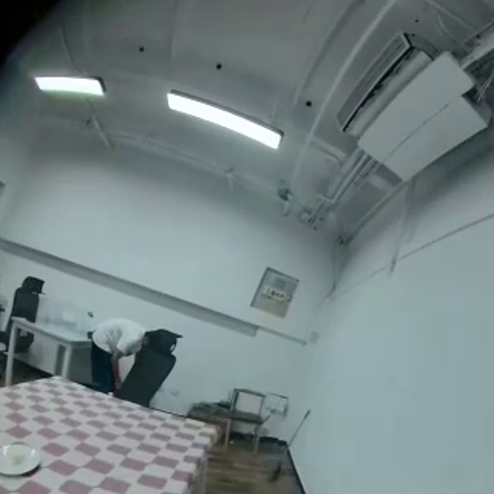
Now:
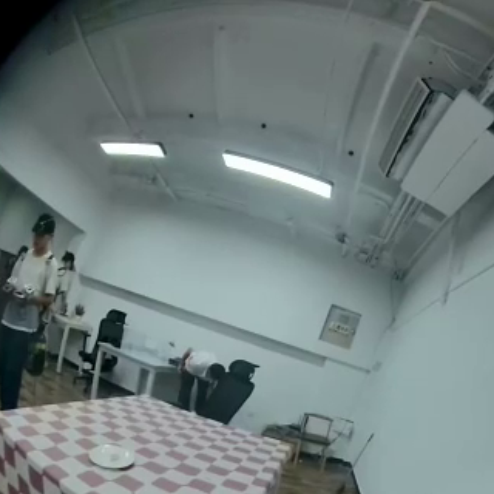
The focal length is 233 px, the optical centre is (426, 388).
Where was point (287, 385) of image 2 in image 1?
[215, 357]
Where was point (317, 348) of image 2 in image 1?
[249, 316]
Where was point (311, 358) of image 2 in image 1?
[242, 328]
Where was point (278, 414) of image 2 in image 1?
[206, 391]
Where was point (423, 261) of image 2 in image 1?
[371, 227]
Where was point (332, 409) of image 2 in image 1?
[264, 384]
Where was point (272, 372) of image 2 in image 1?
[198, 344]
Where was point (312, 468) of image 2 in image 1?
[245, 450]
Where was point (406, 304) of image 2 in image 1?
[349, 271]
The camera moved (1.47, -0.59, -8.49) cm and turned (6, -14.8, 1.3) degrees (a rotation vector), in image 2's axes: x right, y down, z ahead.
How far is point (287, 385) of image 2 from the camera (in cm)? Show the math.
In image 1: (215, 357)
Lens distortion: too large to triangulate
Depth by eye ≈ 296.7 cm
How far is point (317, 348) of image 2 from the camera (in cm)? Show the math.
In image 1: (249, 316)
Lens distortion: too large to triangulate
Depth by eye ≈ 308.4 cm
